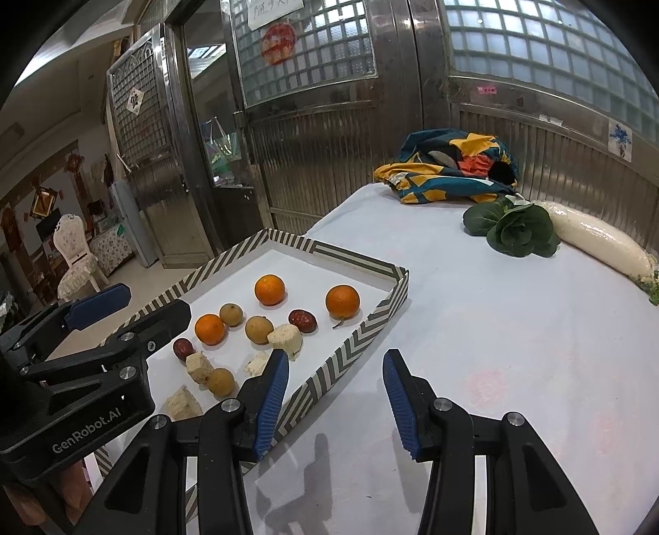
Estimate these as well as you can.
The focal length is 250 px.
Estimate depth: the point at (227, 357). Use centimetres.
22.6cm.
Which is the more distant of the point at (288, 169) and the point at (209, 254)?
The point at (209, 254).
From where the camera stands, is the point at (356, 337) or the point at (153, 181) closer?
The point at (356, 337).
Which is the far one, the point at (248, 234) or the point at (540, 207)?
The point at (248, 234).
